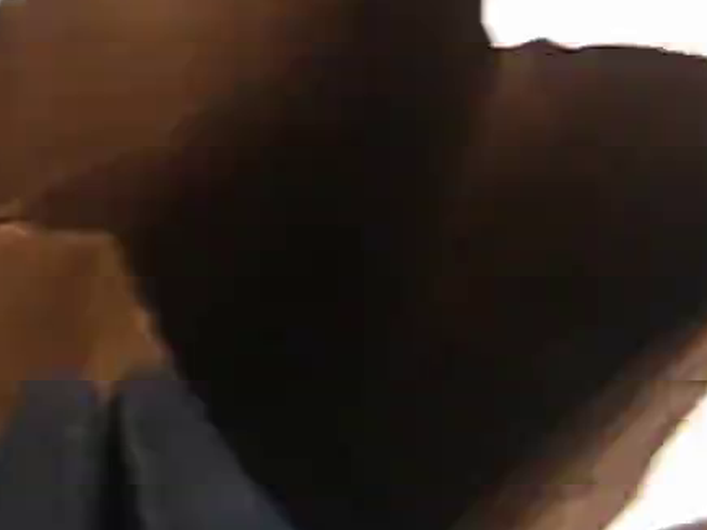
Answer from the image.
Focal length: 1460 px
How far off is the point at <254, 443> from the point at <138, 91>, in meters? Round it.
0.16 meters
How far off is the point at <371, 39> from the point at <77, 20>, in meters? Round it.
0.09 meters
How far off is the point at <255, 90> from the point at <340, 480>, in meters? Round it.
0.15 meters
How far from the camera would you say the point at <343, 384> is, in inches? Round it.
18 inches
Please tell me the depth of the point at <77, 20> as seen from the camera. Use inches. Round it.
13 inches
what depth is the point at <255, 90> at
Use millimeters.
374 millimeters
